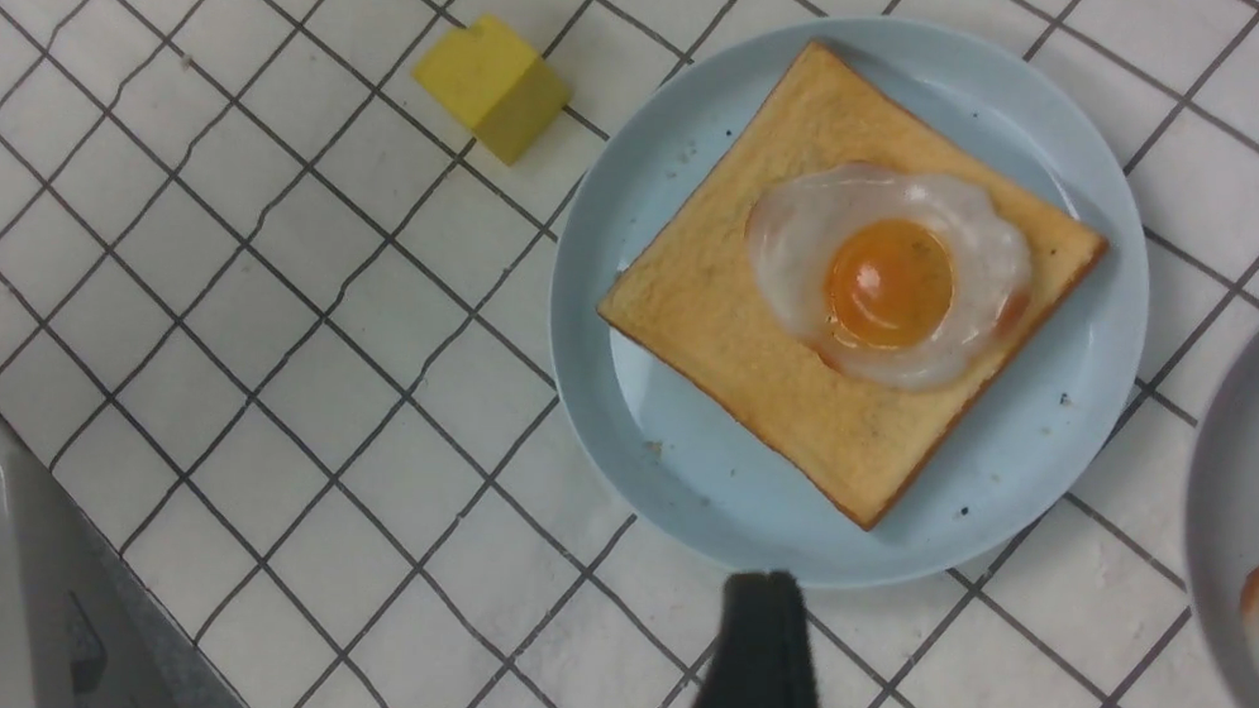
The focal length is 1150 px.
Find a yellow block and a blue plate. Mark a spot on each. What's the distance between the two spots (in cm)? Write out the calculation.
Yellow block: pixel (483, 72), depth ≈ 39.8 cm
Blue plate: pixel (686, 464), depth ≈ 38.1 cm
Difference across the image ≈ 15.2 cm
Depth difference = 39.8 - 38.1 = 1.7 cm
Straight-line distance = √(difference across the image² + depth difference²) = √(15.2² + 1.7²) = 15.3 cm
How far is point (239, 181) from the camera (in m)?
0.458
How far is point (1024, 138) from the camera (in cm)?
37.0
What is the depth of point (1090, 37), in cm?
37.6
